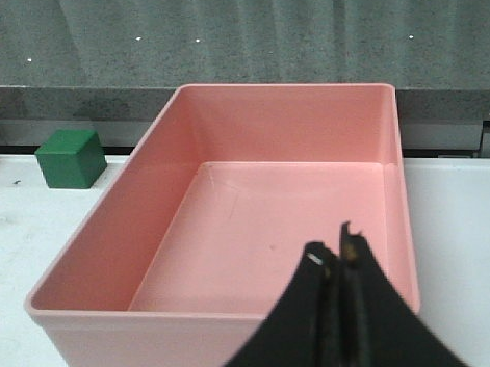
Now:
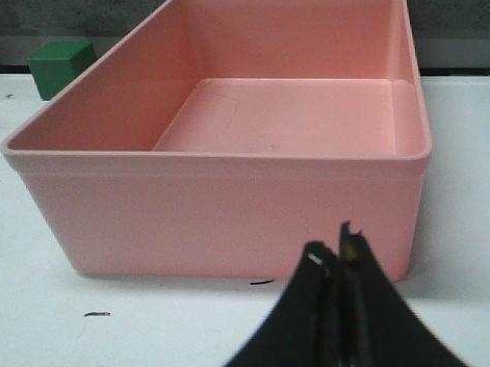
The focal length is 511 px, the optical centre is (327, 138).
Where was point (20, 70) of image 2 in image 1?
[25, 150]
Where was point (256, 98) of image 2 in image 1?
[254, 186]
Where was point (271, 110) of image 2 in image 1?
[268, 201]
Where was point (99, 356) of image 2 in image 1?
out of view
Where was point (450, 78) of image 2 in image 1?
[439, 161]
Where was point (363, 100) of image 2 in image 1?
[356, 188]
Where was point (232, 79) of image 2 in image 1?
[231, 163]
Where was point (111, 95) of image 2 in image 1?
[120, 214]
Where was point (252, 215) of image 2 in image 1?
hidden
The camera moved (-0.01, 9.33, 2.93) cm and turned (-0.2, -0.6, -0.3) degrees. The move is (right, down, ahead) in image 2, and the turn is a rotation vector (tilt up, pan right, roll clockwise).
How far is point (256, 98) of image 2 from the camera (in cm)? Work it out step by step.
Match in image 1: (254, 186)
Lens distortion: small
With the camera's turn undone = (254, 186) rotated by (0.2, 0.6, 0.3) degrees = (259, 184)
Disparity in y = 184 - 98 = 86 px
Pixels from centre = 184 - 138 = 46 px
Depth = (focal length · move down - pixels from centre · move ahead) / disparity = (511 · 9.33 - 46 · 2.93) / 86 = (4767.63 - 134.78) / 86 = 4632.85 / 86 = 53.9 cm
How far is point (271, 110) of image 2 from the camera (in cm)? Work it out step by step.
Match in image 1: (268, 201)
Lens distortion: small
With the camera's turn undone = (268, 201) rotated by (0.2, 0.6, 0.3) degrees = (273, 199)
Disparity in y = 199 - 110 = 89 px
Pixels from centre = 199 - 138 = 61 px
Depth = (focal length · move down - pixels from centre · move ahead) / disparity = (511 · 9.33 - 61 · 2.93) / 89 = (4767.63 - 178.73) / 89 = 4588.9 / 89 = 51.6 cm
